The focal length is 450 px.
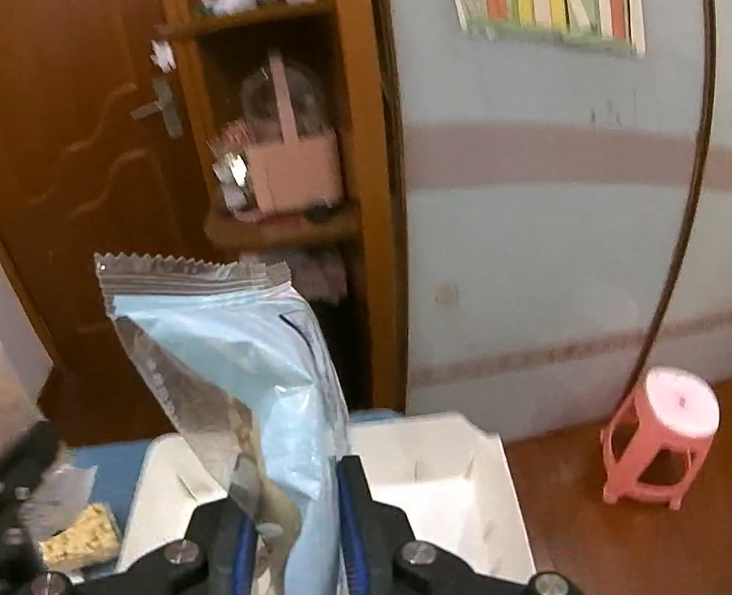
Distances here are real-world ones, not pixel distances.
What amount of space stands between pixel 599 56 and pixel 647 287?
1.930 ft

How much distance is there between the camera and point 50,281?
4.340 feet

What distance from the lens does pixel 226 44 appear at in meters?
1.033

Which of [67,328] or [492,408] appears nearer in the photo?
[492,408]

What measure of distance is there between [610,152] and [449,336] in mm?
522

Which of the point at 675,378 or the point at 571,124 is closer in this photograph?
the point at 571,124

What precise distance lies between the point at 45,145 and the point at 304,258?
3.018 feet

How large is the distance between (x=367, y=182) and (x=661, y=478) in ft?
3.929

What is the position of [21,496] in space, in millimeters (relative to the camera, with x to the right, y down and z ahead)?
(-111, 63, 100)

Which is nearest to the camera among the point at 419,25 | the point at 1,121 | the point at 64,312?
the point at 419,25

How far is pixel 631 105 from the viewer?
27.13 inches

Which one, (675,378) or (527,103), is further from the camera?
(675,378)

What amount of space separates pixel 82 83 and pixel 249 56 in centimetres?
50.9

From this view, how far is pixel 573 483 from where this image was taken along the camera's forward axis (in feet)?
3.608

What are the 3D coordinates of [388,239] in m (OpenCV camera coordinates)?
(0.039, -0.099, 0.751)

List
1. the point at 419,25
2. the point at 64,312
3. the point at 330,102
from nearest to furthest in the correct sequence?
1. the point at 419,25
2. the point at 330,102
3. the point at 64,312

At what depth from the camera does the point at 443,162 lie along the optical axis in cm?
70.9

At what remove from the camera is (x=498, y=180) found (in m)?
0.745

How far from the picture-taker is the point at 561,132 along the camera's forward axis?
0.708 meters

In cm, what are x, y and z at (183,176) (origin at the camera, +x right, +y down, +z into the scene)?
(-54.6, -38.5, 124.5)

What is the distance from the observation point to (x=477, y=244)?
2.665ft

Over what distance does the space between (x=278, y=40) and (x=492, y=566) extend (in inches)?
39.19

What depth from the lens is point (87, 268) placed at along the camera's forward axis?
4.381 feet
